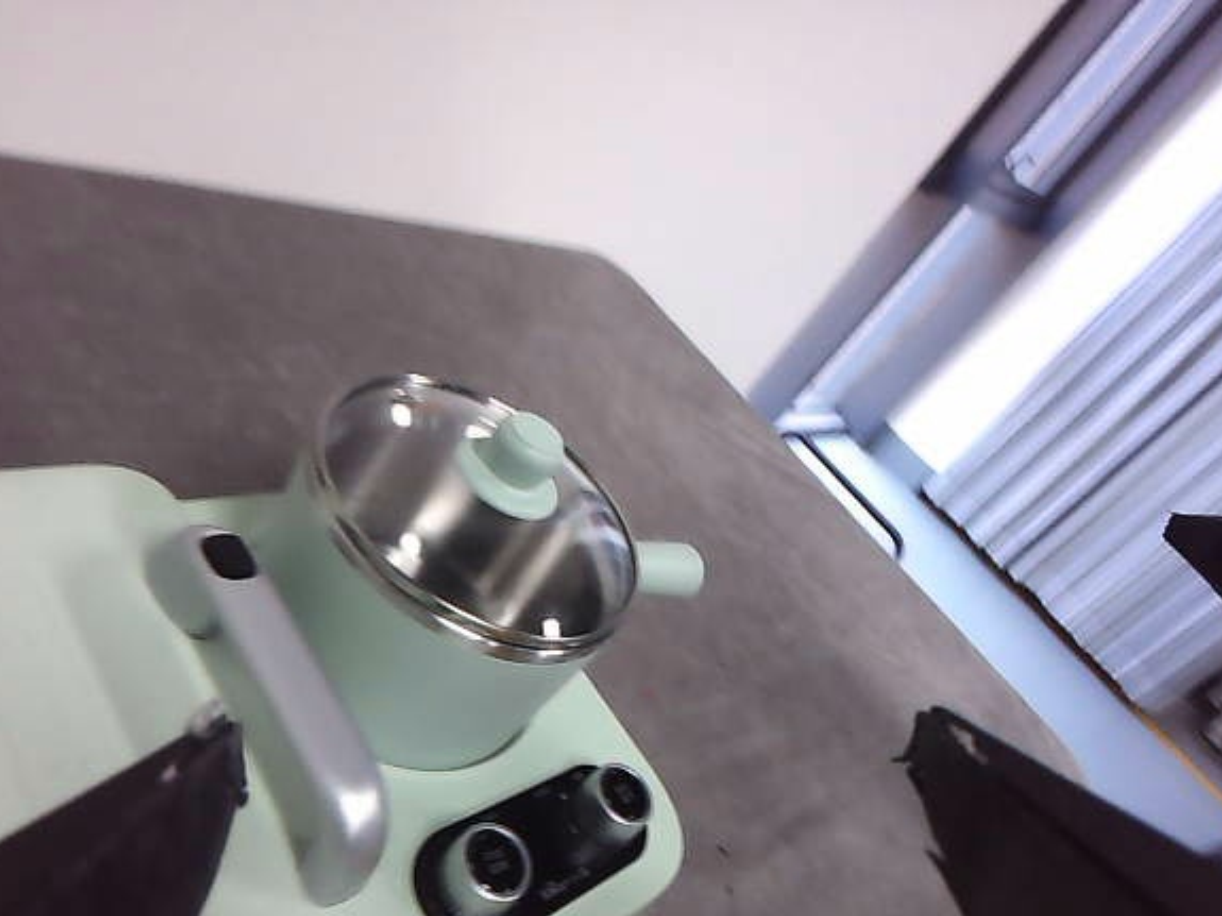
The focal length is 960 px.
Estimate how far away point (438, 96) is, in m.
0.855
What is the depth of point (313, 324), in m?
0.713
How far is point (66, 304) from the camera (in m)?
0.582
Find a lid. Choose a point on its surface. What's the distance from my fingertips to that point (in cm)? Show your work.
Where the fingertips would meet: at (586, 742), depth ≈ 12.3 cm
Lid: at (451, 489), depth ≈ 39.6 cm
Forward = object depth − fingertip depth = 39.6 − 12.3 = 27.3 cm
Right of the fingertips ≈ -5.3 cm
Down from the fingertips ≈ -3.8 cm
Straight-line distance = √(forward² + right² + down²) = √(27.3² + (-5.3)² + (-3.8)²) = 28.1 cm
